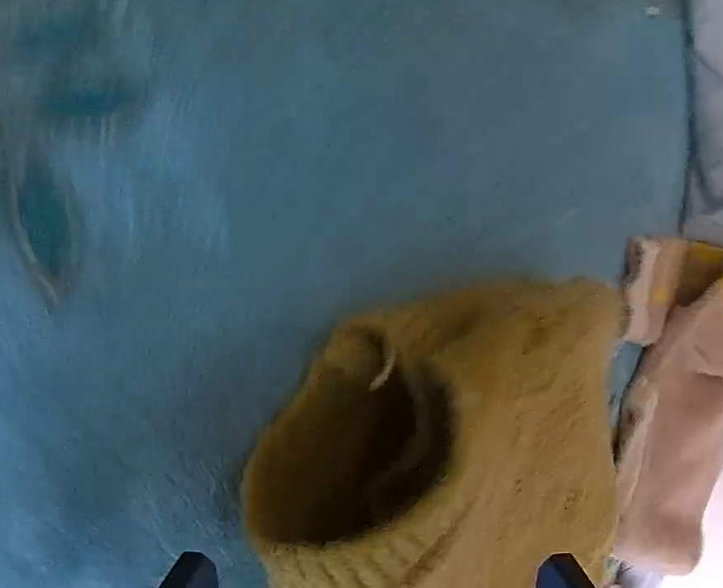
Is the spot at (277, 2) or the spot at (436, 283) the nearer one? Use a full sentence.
Between the spot at (277, 2) and the spot at (436, 283), the one closer to the camera is the spot at (277, 2).
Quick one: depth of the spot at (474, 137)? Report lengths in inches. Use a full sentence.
Measured from the camera, the spot at (474, 137) is 6.1 inches away.
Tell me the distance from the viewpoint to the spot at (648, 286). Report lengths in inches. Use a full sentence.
The distance from the camera to the spot at (648, 286) is 12.8 inches.
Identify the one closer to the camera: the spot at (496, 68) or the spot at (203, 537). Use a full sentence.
Between the spot at (496, 68) and the spot at (203, 537), the lens is nearest to the spot at (203, 537).
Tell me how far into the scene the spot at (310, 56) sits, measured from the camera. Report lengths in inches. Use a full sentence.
From the lens, the spot at (310, 56) is about 4.1 inches away.
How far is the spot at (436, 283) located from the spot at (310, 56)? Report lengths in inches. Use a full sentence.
The 3D distance between the spot at (436, 283) and the spot at (310, 56) comes to 3.2 inches.
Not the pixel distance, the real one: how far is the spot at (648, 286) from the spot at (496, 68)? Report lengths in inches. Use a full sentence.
The estimated distance from the spot at (496, 68) to the spot at (648, 286) is 9.6 inches.
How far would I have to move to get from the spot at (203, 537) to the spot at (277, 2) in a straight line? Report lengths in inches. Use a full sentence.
From the spot at (203, 537) to the spot at (277, 2) it is 5.0 inches.
